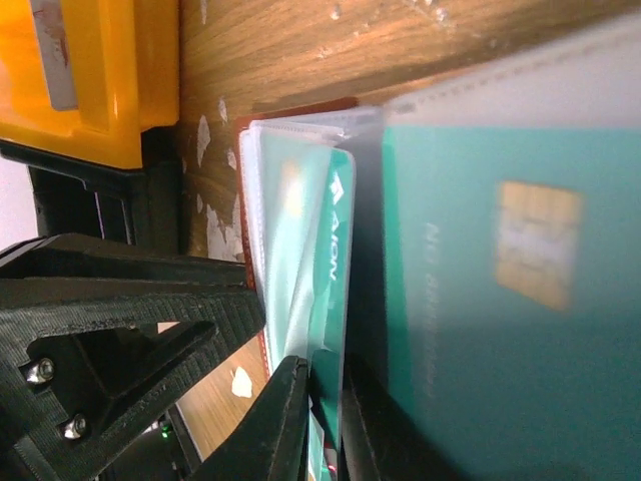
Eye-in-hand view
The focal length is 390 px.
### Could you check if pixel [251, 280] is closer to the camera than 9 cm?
Nope.

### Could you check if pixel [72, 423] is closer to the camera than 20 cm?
Yep.

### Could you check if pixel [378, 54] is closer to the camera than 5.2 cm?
Nope.

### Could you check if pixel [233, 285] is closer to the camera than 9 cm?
Nope.

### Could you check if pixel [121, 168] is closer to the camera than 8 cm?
Nope.

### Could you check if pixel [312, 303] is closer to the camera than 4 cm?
Nope.

